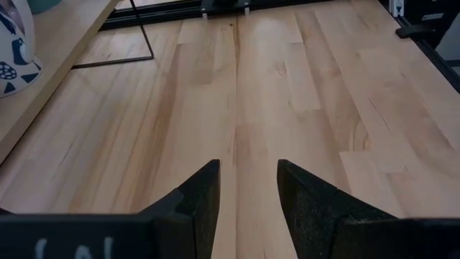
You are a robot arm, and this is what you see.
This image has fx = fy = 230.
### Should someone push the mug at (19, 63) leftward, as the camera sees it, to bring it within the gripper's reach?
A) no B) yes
A) no

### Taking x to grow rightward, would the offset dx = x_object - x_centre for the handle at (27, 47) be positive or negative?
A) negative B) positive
A) negative

